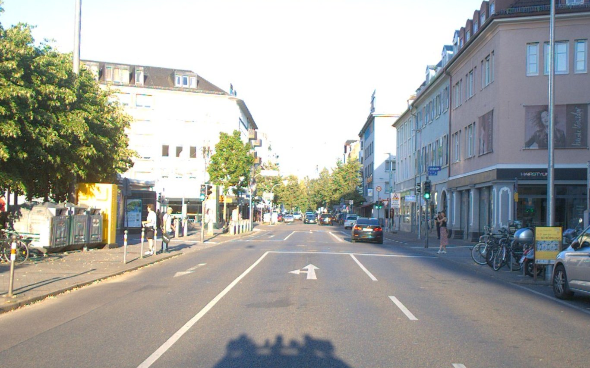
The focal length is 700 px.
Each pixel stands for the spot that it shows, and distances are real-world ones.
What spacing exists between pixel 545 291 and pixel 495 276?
310cm

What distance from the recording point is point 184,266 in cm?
2012

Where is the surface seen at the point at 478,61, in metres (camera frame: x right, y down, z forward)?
(10.58, -6.72, 39.95)

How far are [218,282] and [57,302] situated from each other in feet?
11.9

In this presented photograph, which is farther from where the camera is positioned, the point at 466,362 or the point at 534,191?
the point at 534,191

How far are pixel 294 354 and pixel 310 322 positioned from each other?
227 centimetres

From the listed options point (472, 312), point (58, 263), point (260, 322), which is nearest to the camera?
point (260, 322)

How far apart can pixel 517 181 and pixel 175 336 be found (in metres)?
27.3

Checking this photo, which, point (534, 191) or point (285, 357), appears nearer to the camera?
point (285, 357)

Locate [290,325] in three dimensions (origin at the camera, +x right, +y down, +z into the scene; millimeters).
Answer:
(-57, 1800, 9281)

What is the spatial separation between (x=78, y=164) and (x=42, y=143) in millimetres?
2555

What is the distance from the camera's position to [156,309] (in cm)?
1097

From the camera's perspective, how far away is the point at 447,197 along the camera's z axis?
47.2 meters

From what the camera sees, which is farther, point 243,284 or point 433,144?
point 433,144

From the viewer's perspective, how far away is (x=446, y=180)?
1924 inches

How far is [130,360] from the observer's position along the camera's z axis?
7.32m

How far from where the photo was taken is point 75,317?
1028 centimetres

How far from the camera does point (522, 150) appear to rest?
1369 inches

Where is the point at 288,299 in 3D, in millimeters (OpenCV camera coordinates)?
(-106, 1896, 11969)

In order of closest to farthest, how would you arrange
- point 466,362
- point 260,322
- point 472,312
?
1. point 466,362
2. point 260,322
3. point 472,312

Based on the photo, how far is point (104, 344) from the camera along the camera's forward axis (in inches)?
320

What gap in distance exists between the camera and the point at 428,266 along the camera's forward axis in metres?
19.9

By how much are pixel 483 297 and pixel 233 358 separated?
681 centimetres
